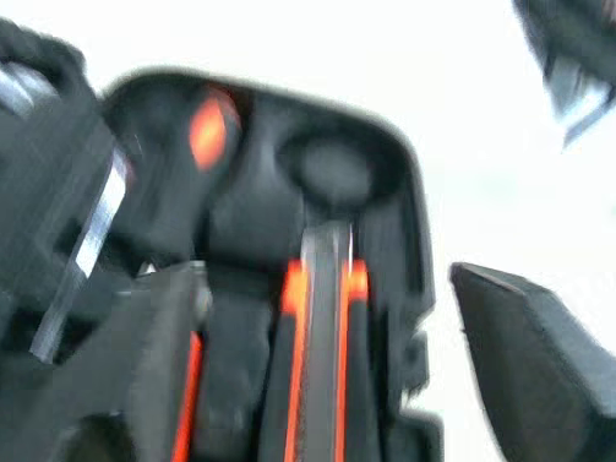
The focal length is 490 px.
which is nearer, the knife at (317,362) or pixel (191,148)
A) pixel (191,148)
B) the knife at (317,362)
B) the knife at (317,362)
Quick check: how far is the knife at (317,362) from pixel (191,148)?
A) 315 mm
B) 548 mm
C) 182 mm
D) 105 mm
D) 105 mm
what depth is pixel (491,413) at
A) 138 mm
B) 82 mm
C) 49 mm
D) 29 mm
B) 82 mm
